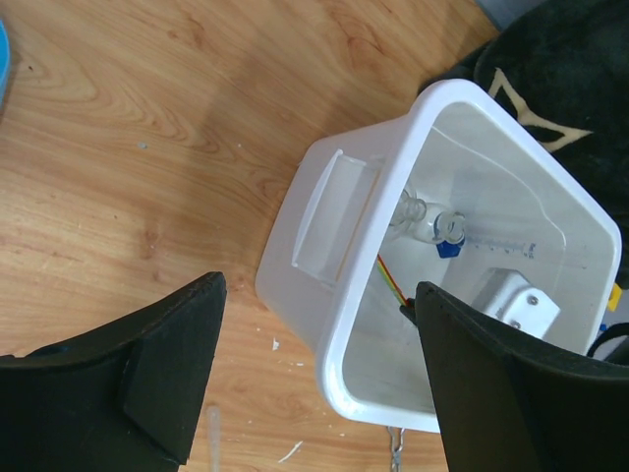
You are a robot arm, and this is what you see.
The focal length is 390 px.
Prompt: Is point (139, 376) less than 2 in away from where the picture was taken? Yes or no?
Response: no

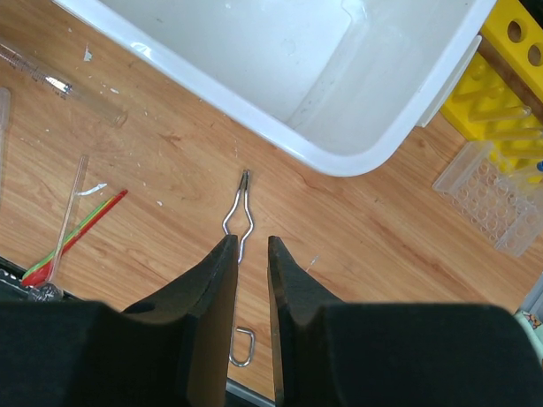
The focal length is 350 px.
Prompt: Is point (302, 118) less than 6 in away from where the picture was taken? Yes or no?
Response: no

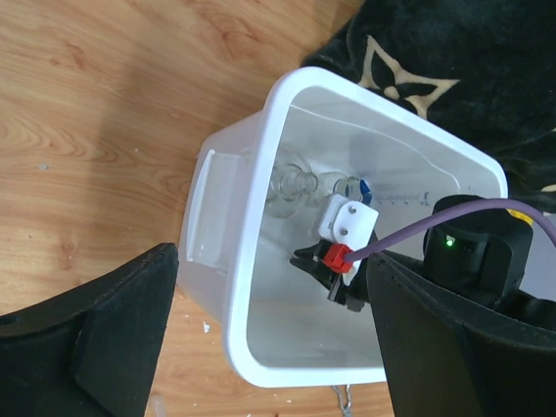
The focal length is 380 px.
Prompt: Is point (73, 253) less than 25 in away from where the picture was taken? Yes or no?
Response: yes

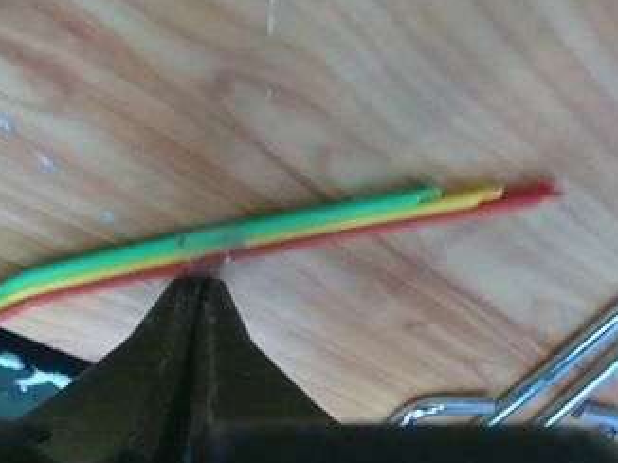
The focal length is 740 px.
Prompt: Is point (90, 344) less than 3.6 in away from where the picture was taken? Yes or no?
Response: no

